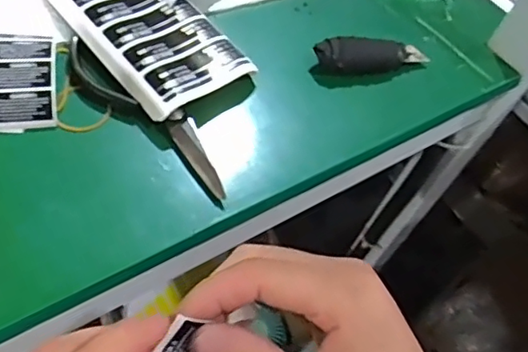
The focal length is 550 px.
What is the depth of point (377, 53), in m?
0.440
